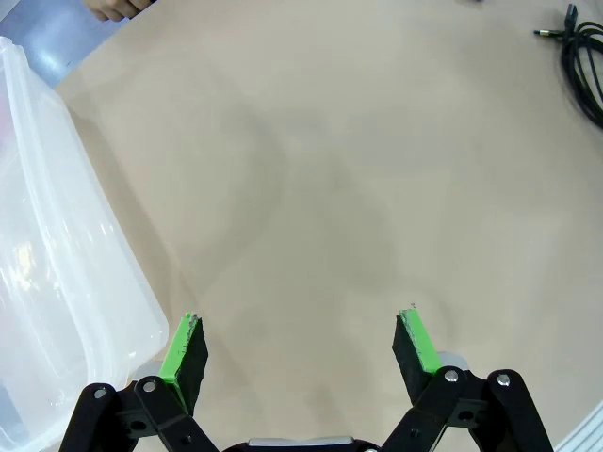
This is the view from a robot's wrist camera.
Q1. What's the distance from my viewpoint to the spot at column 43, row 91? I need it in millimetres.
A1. 226 mm, roughly.

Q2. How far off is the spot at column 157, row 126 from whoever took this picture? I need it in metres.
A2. It's about 0.271 m away.

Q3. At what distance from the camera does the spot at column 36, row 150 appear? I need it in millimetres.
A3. It's roughly 165 mm from the lens.

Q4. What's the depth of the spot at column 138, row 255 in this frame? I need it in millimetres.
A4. It's 259 mm away.

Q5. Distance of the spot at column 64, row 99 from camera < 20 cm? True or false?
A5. false

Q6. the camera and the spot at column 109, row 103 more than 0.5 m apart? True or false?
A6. false

